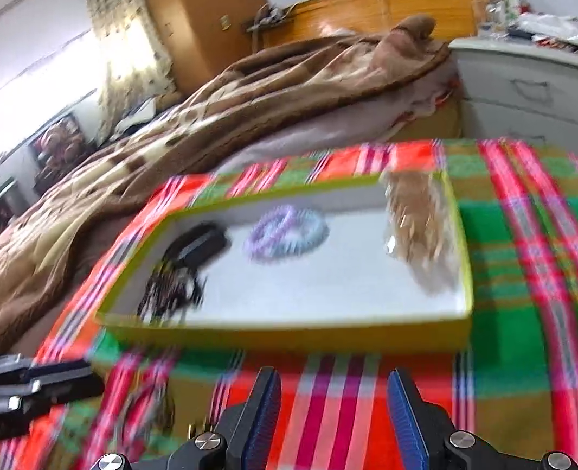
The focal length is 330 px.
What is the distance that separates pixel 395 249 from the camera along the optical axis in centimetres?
23.2

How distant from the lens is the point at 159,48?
7.110ft

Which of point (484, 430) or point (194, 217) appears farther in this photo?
point (194, 217)

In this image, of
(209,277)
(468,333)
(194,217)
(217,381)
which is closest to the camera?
(468,333)

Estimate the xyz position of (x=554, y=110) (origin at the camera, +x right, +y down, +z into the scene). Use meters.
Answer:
(0.591, -0.328, 0.556)

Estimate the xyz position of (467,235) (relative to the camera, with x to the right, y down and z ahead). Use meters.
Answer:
(0.132, -0.003, 0.224)

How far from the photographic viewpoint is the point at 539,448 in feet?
0.315

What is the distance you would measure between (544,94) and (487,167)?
545mm

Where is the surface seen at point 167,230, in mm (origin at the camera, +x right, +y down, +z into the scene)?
(-130, -8, 342)

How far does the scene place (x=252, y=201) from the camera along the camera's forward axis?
315mm

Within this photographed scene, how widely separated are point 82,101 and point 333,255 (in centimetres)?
263.5

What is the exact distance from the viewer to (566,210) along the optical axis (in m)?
0.206

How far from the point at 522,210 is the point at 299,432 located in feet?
0.774

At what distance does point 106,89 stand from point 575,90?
2642mm

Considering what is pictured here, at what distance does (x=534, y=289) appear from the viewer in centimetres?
16.5

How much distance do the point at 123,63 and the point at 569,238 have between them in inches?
110.03

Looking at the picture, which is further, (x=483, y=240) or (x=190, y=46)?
(x=190, y=46)

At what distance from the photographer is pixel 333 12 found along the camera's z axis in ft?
4.584

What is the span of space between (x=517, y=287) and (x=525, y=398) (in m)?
0.077

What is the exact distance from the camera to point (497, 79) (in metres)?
0.643

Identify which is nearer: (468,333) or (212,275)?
(468,333)

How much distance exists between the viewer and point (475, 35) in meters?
0.883

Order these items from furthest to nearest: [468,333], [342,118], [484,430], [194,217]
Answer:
[342,118] → [194,217] → [468,333] → [484,430]
